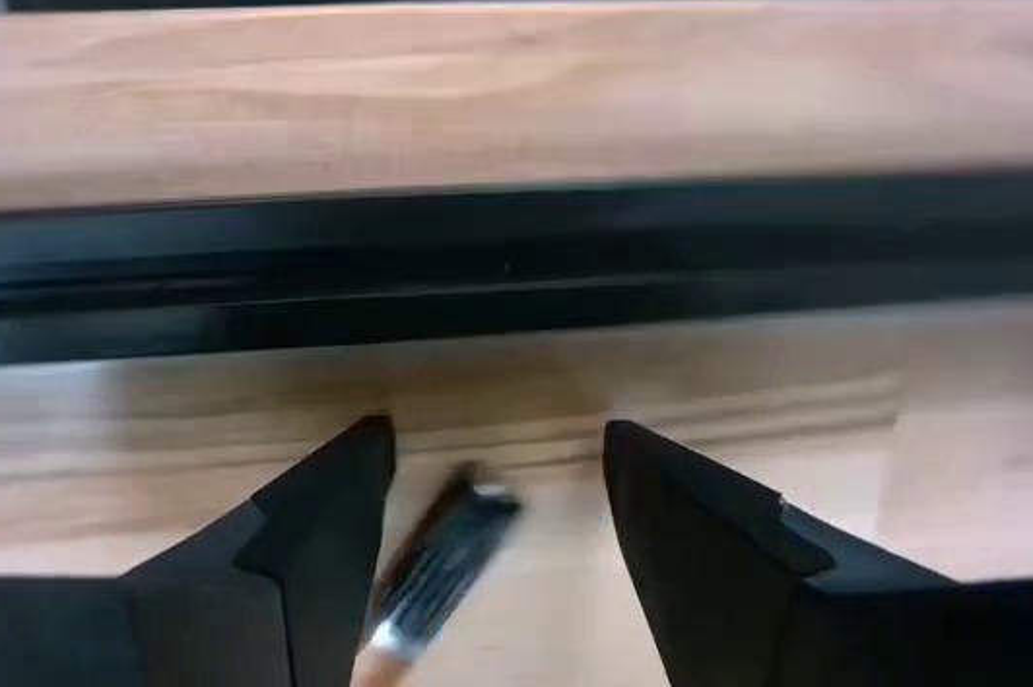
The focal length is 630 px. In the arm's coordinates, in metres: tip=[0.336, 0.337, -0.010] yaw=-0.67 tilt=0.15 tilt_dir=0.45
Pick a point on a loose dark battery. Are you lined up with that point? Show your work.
Loose dark battery: at (441, 569)
Spot straight below the gripper: (505, 452)
Error right in the image ≈ -0.012 m
Error up in the image ≈ -0.019 m
Image right, in the arm's axes = (cos(yaw), sin(yaw)) = (cos(-0.67), sin(-0.67)) = (0.784, -0.621)
Image up, in the arm's axes = (-sin(yaw), cos(yaw)) = (0.621, 0.784)
Move = error right × image right + error up × image up = -0.012 × (0.784, -0.621) + (-0.019) × (0.621, 0.784) = (-0.021, -0.007) m
New position = tip + move = (0.336, 0.337) + (-0.021, -0.007) = (0.315, 0.330) m
Distance to move = √((-0.021)² + (-0.007)²) = 0.022 m
Lined up (within 0.02 m)? 0.022 ≥ 0.02, so no
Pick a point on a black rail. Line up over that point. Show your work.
Black rail: at (402, 261)
Spot straight below the gripper: (505, 452)
Error right in the image ≈ -0.017 m
Error up in the image ≈ 0.035 m
Image right, in the arm's axes = (cos(yaw), sin(yaw)) = (cos(-0.67), sin(-0.67)) = (0.784, -0.621)
Image up, in the arm's axes = (-sin(yaw), cos(yaw)) = (0.621, 0.784)
Move = error right × image right + error up × image up = -0.017 × (0.784, -0.621) + 0.035 × (0.621, 0.784) = (0.008, 0.038) m
New position = tip + move = (0.336, 0.337) + (0.008, 0.038) = (0.344, 0.375) m
Distance to move = √(0.008² + 0.038²) = 0.039 m
Already lined up (within 0.02 m)? 0.039 ≥ 0.02, so no
